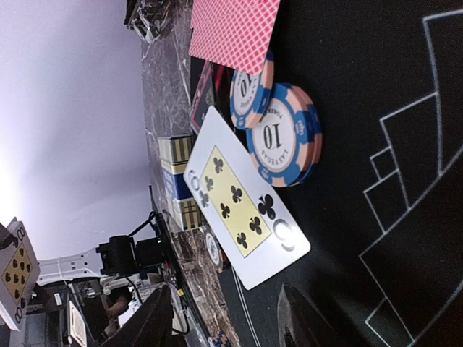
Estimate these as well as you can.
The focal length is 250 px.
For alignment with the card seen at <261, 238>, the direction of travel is right.
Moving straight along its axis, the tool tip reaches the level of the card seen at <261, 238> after 3.0 cm.
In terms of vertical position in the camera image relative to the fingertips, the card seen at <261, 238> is further up.
